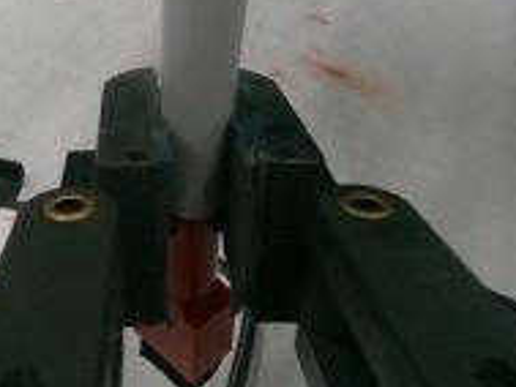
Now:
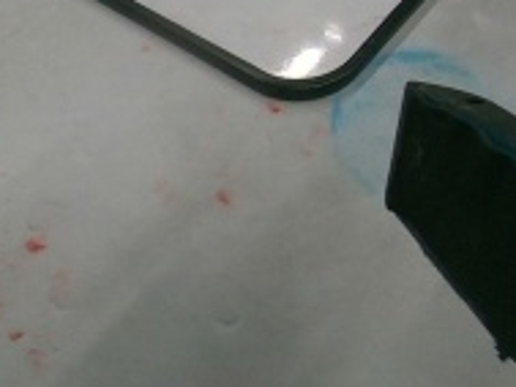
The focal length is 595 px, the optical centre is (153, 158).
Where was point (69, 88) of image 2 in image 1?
out of view
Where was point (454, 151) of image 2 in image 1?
on the gripper
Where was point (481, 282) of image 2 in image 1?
on the gripper
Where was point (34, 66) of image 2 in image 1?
out of view
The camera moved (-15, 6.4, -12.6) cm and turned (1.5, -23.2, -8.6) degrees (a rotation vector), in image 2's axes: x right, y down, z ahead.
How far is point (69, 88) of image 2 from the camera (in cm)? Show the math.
Same point in image 1: out of view, so can't triangulate
Depth by eye ≈ 27.6 cm
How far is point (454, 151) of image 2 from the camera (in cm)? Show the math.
Same point in image 1: it moves with the camera, so can't triangulate
Depth by eye ≈ 9.6 cm
